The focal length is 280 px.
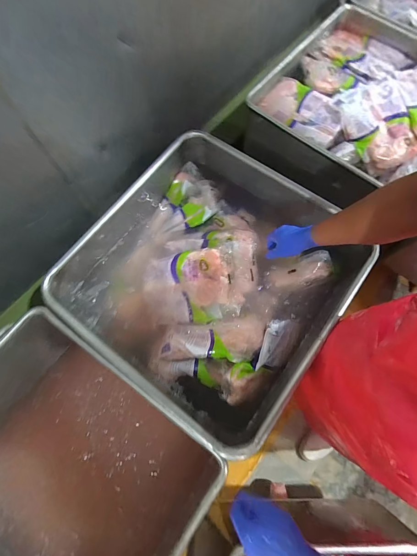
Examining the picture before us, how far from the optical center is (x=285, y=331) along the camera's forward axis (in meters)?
0.80

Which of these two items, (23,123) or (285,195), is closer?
(23,123)

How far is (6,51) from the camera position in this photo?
1.633 feet

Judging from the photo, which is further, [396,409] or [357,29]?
[357,29]

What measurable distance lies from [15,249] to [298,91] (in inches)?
41.97

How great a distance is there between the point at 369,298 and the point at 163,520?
3.949 feet

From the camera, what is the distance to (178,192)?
38.23 inches

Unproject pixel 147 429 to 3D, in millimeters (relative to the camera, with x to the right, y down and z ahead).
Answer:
(-204, 510, 952)

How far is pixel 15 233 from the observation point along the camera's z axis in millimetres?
776

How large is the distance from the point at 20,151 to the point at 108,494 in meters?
1.00

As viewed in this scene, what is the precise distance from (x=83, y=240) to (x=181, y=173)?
1.315 ft

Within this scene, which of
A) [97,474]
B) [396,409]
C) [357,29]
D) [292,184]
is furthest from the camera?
[357,29]

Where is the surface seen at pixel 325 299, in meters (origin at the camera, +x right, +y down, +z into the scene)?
(0.348, 0.064, 0.845)

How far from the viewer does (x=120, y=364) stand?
682mm

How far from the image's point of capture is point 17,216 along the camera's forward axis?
0.75 metres

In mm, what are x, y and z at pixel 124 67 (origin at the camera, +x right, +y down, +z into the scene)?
(-209, -523, 703)

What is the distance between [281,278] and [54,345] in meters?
0.82

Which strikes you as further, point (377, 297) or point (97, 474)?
point (377, 297)

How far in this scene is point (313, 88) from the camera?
1.01 metres

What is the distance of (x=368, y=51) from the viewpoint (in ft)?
3.47

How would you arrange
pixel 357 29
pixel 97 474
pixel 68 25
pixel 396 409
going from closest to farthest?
pixel 396 409, pixel 68 25, pixel 97 474, pixel 357 29

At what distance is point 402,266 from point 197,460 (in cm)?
113.1

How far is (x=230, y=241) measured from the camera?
87.6cm
